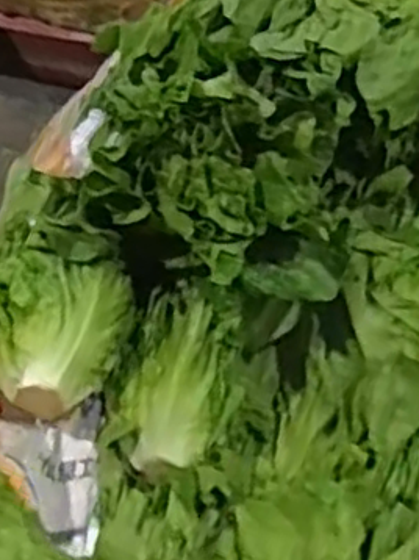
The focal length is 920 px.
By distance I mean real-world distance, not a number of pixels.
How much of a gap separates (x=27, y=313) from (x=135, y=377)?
78 mm

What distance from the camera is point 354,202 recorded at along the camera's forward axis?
578 millimetres

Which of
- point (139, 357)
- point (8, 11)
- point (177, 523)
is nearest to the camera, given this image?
point (177, 523)

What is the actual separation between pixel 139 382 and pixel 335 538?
0.141 metres

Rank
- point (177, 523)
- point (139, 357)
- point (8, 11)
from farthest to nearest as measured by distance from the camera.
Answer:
point (8, 11)
point (139, 357)
point (177, 523)

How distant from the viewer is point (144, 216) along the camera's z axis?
0.511 meters

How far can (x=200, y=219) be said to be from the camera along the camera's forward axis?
1.694 feet

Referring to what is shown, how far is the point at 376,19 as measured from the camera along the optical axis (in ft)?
1.751

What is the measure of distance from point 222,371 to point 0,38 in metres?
0.806

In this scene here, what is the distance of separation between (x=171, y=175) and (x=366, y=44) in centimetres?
13.4

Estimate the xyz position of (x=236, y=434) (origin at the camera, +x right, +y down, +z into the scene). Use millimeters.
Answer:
(16, 96, 591)

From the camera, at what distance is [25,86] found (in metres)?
1.227

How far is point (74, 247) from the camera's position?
53.8 centimetres

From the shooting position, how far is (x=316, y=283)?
21.19 inches

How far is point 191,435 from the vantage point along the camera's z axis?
21.18 inches

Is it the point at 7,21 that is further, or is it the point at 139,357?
the point at 7,21

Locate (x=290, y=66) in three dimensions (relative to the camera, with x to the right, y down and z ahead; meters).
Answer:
(0.045, -0.119, 0.513)

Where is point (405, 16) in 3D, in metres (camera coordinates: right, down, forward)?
(0.115, -0.154, 0.541)

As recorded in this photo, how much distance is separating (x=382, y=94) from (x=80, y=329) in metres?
0.218

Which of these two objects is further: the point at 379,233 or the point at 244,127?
the point at 379,233

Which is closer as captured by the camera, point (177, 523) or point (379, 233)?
point (177, 523)

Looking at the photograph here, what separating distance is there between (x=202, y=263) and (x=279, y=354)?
0.124m

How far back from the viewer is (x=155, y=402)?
1.760 ft
